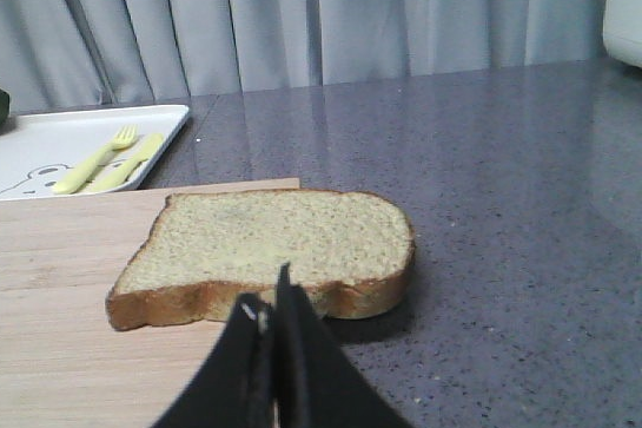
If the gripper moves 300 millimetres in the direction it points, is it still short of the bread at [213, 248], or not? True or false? False
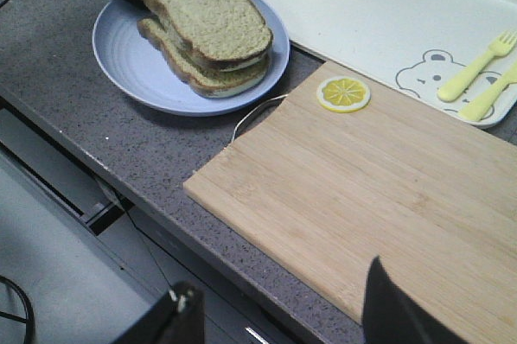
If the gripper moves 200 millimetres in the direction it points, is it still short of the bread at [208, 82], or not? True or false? True
